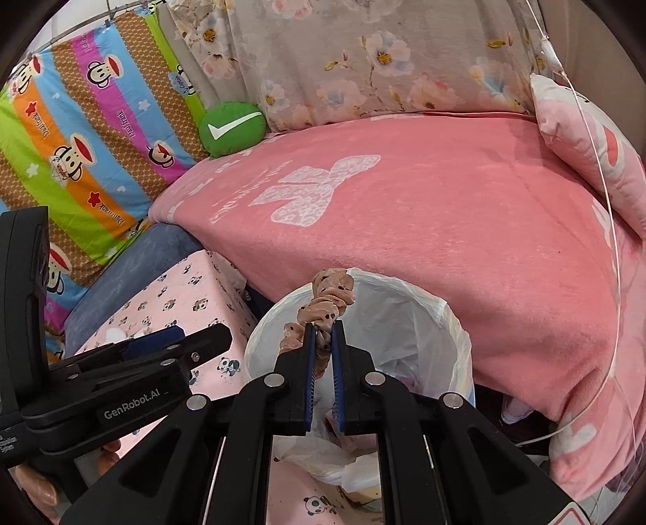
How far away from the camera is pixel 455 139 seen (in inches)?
18.37

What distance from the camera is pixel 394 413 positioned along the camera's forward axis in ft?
0.205

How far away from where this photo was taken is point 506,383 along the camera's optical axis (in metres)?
0.236

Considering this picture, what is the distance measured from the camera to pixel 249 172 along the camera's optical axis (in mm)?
718

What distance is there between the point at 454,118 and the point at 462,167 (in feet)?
1.213

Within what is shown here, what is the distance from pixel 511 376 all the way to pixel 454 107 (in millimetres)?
771

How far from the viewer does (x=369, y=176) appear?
0.450m

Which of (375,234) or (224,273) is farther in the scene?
(224,273)

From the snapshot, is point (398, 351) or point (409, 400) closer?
point (409, 400)

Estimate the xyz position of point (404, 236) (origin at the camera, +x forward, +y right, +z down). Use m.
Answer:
(0.311, 0.103, -0.046)

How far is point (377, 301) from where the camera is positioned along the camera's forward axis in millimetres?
333

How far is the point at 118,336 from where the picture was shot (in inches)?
14.72

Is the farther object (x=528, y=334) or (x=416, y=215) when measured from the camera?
(x=416, y=215)

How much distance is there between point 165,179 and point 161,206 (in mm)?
195

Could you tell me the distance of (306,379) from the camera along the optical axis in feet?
0.271

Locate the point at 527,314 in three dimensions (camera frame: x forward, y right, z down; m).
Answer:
(0.193, 0.209, 0.044)

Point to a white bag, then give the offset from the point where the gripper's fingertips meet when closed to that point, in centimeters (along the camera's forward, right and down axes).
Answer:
(440,319), offset (11.5, 12.3, 1.4)

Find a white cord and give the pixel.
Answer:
[609, 210]

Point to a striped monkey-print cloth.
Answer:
[81, 133]

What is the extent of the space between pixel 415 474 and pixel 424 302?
0.241 m

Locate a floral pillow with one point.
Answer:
(363,61)

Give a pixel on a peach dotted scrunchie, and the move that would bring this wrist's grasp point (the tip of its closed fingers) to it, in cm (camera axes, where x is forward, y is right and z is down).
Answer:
(327, 299), offset (0.5, 0.1, -2.2)
